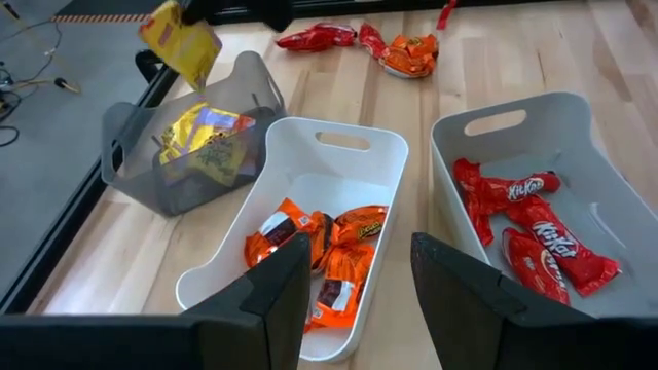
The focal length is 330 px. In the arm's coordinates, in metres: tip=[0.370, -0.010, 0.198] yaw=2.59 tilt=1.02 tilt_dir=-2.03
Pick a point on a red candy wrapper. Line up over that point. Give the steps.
Red candy wrapper: at (590, 268)
Where the gripper would land: (381, 363)
Gap right in the picture: about 0.171 m
Gap up in the picture: about 0.058 m
Picture right, in the arm's axes = (cos(yaw), sin(yaw)) = (cos(2.59), sin(2.59)) = (-0.852, 0.524)
Picture up, in the arm's axes = (-sin(yaw), cos(yaw)) = (-0.524, -0.852)
Move = gap right * picture right + gap up * picture up = 0.171 * (-0.852, 0.524) + 0.058 * (-0.524, -0.852) = (-0.176, 0.040) m
New position = tip + move = (0.370, -0.010) + (-0.176, 0.040) = (0.194, 0.030) m
Distance to move = sqrt((-0.176)^2 + 0.040^2) = 0.180 m
Lined up to begin with (within 0.02 m)? 0.180 >= 0.02, so no
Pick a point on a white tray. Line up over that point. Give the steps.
White tray: at (334, 178)
Where the gripper would land: (381, 363)
Gap right in the picture: about -0.035 m
Gap up in the picture: about 0.184 m
Picture right, in the arm's axes = (cos(yaw), sin(yaw)) = (cos(2.59), sin(2.59)) = (-0.852, 0.524)
Picture up, in the arm's axes = (-sin(yaw), cos(yaw)) = (-0.524, -0.852)
Move = gap right * picture right + gap up * picture up = -0.035 * (-0.852, 0.524) + 0.184 * (-0.524, -0.852) = (-0.067, -0.175) m
New position = tip + move = (0.370, -0.010) + (-0.067, -0.175) = (0.303, -0.185) m
Distance to move = sqrt((-0.067)^2 + (-0.175)^2) = 0.187 m
Lined up to begin with (within 0.02 m)? 0.187 >= 0.02, so no
